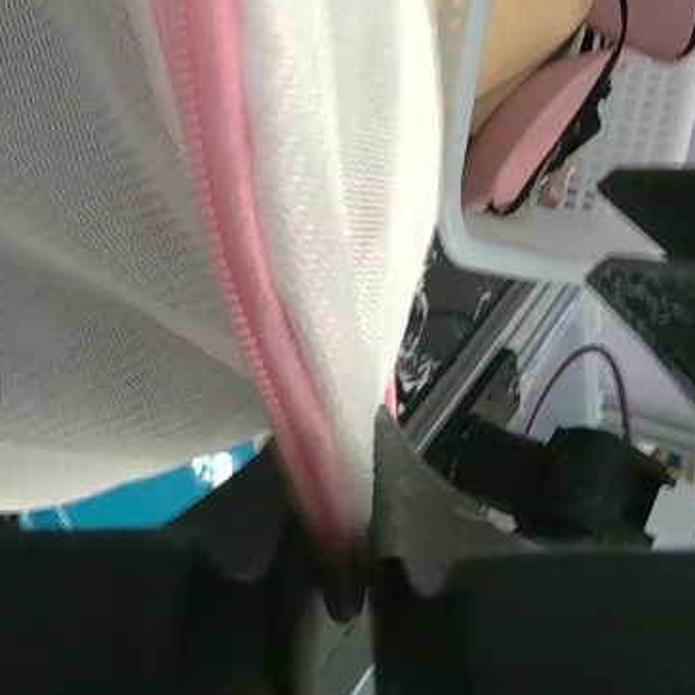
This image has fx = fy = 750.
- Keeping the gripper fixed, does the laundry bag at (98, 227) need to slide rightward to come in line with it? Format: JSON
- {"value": true}
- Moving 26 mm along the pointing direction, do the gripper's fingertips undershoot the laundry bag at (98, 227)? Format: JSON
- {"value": false}
